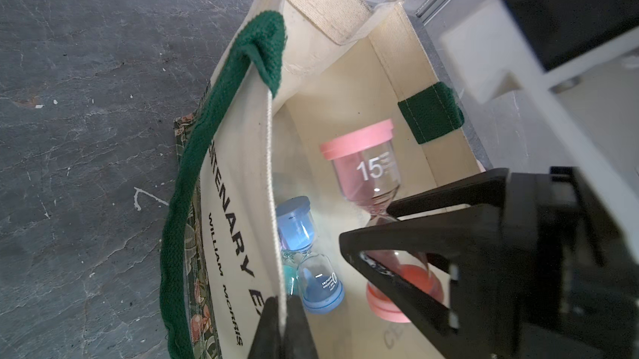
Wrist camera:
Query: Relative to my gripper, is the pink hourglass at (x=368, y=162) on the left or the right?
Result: Right
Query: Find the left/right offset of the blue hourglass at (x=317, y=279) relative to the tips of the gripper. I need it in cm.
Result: Right 3.5 centimeters
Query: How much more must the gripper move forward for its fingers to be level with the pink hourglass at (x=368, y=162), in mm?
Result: 70 millimeters
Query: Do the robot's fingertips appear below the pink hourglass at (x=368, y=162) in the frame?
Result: Yes
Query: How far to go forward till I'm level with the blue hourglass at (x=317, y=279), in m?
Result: 0.122 meters
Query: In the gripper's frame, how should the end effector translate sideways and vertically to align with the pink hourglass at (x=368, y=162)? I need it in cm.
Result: Right 4.9 centimeters; up 2.8 centimeters
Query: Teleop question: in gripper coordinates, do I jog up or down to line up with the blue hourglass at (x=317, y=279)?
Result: Down
